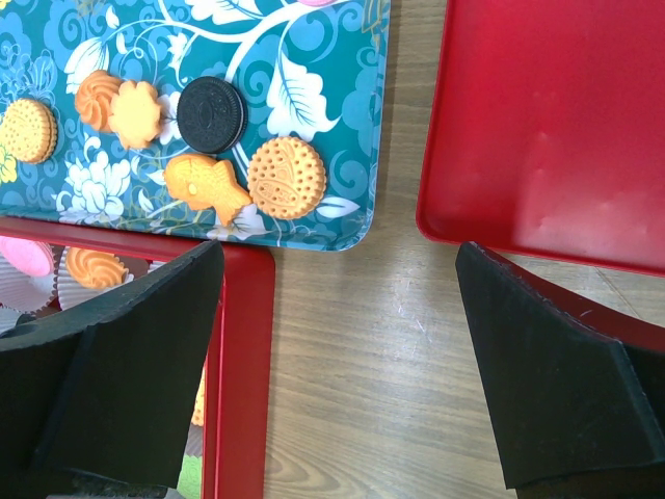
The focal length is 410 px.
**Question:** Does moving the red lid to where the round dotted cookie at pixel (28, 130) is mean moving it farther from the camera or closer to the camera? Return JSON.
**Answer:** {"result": "farther"}

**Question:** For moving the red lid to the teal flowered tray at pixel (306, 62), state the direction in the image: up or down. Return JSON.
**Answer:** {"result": "up"}

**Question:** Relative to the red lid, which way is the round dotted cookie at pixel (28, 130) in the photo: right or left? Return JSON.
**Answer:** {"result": "left"}

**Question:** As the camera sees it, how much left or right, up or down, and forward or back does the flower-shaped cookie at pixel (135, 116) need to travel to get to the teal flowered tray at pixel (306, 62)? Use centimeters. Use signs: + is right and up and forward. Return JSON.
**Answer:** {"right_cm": 11.3, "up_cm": 2.2, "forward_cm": -2.7}

